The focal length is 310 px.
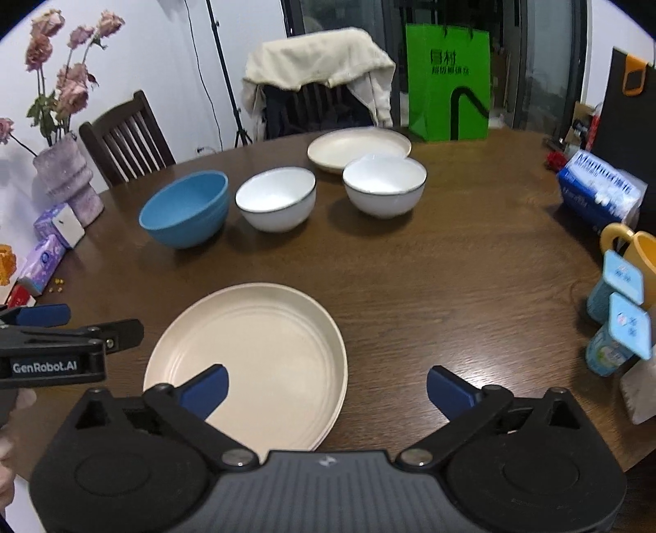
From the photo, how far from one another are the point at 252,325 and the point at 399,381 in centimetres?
15.8

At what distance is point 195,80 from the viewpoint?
1.274 meters

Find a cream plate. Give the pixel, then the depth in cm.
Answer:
(263, 353), 29.3 cm

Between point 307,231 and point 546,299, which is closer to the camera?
point 546,299

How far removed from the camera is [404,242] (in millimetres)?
381

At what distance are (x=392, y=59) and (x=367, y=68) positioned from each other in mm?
776

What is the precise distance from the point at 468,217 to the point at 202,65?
1.698 meters

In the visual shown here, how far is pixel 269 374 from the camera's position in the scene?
10.98 inches

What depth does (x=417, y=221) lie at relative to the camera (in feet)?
1.331

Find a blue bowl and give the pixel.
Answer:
(185, 209)

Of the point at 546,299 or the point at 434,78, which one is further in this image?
the point at 434,78

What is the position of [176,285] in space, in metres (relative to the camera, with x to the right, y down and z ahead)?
(-0.210, -0.015, 0.383)

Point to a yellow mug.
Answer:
[632, 254]

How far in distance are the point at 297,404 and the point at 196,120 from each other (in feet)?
5.877

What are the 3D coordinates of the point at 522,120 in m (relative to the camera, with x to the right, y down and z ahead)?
(1.586, -1.437, 1.806)

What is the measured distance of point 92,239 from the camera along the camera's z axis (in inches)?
20.80

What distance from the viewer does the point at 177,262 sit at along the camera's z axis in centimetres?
41.6

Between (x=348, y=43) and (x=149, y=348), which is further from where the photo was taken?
(x=348, y=43)

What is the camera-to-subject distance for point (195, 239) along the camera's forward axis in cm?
39.6

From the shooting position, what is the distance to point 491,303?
0.305m

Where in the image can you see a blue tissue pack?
[599, 193]
